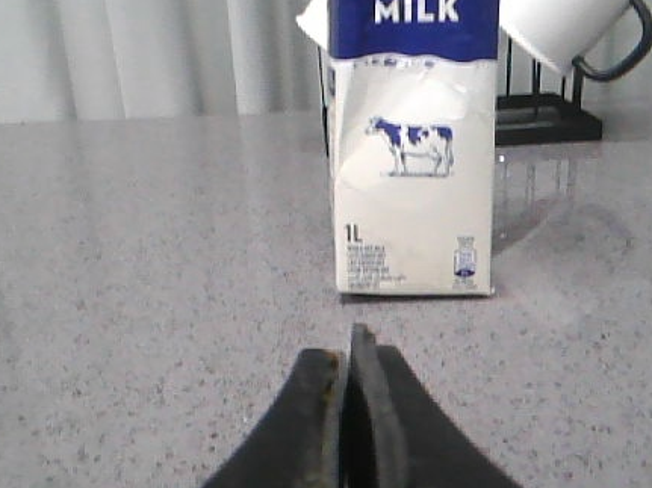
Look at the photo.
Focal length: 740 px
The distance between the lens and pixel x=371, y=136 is 33.0 cm.
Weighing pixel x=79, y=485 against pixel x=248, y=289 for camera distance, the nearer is pixel x=79, y=485.
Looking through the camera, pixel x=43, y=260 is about 44.3 cm away.
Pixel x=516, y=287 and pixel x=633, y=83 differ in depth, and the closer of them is pixel x=516, y=287.
